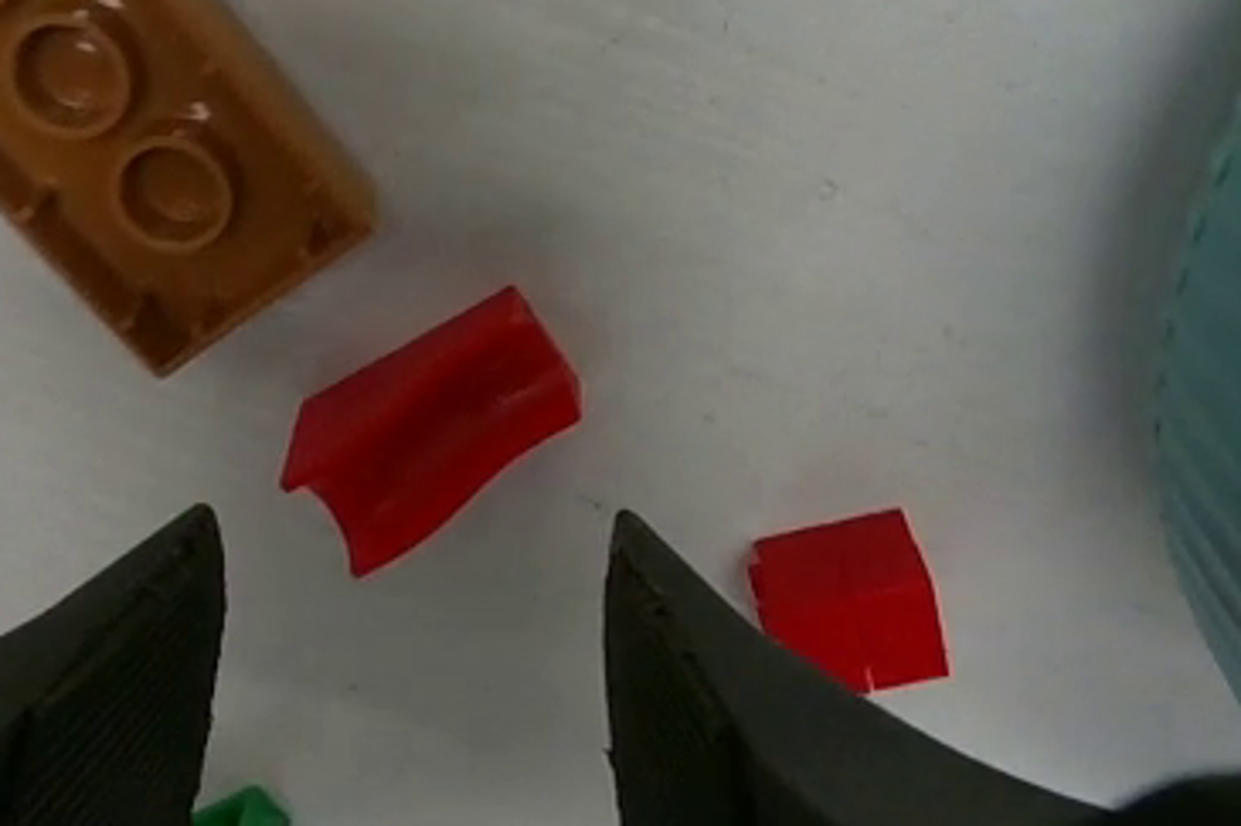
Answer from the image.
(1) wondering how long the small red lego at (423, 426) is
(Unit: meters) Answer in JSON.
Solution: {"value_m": 0.033}
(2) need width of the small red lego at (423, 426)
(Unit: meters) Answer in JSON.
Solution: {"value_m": 0.019}
